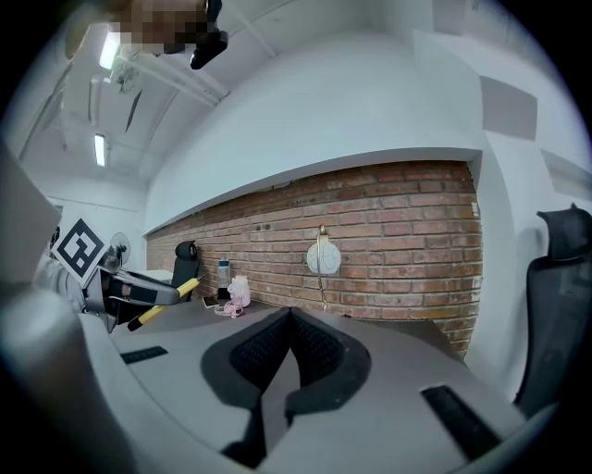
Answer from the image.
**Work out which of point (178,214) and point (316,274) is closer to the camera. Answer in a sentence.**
Of point (178,214) and point (316,274), the camera is closer to point (316,274).

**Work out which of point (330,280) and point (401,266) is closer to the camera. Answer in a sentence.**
Of point (330,280) and point (401,266), the camera is closer to point (401,266).

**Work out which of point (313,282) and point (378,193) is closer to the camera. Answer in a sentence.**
Of point (313,282) and point (378,193), the camera is closer to point (378,193).

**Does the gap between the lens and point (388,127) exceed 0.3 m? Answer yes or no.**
Yes

